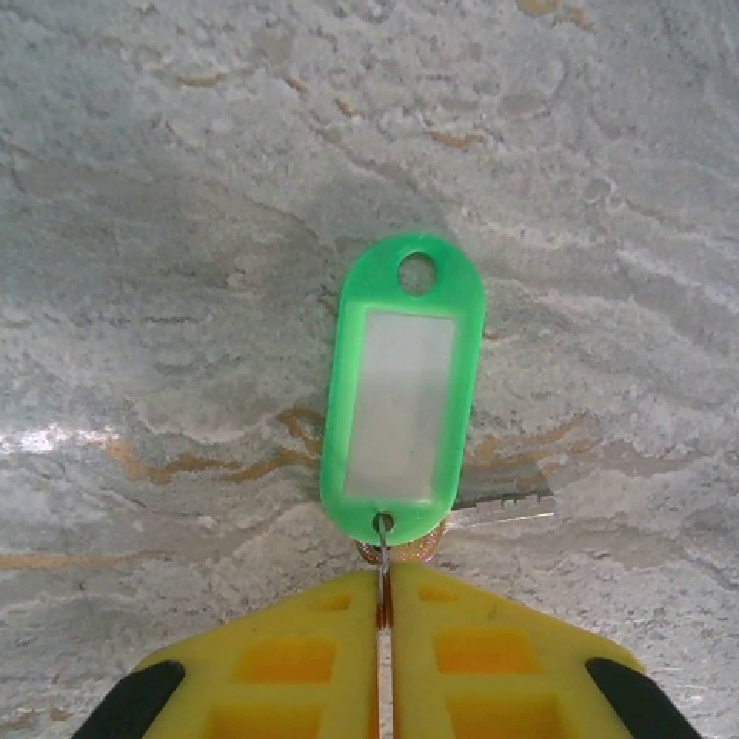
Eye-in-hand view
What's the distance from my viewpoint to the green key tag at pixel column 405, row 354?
approx. 92 millimetres
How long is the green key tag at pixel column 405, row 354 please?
approx. 44 millimetres
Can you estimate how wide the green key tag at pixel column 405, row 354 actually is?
approx. 22 millimetres
